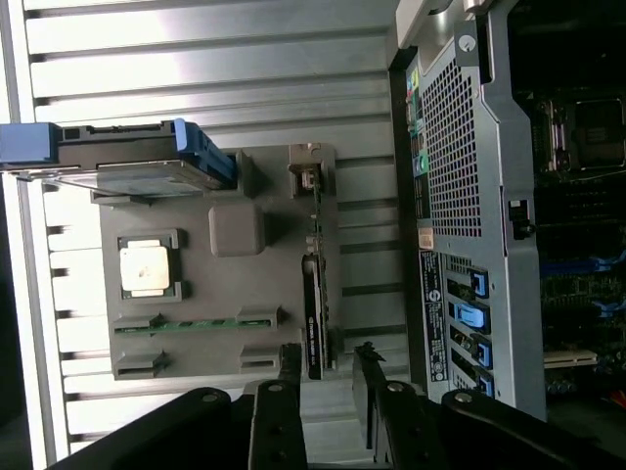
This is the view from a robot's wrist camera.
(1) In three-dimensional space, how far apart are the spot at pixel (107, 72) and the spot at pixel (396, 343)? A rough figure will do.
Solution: Around 372 mm.
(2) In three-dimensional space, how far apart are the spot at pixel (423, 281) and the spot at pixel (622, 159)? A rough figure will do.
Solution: Around 207 mm.
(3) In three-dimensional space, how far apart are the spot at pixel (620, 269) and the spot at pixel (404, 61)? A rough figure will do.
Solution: Around 269 mm.
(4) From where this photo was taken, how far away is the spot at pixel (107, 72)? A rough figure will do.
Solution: Around 357 mm.
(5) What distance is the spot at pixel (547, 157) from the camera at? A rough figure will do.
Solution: Around 339 mm.
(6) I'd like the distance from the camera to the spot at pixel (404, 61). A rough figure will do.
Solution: Around 322 mm.
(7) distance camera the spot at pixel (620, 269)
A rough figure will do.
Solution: Around 345 mm.
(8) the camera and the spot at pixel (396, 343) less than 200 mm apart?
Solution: No.
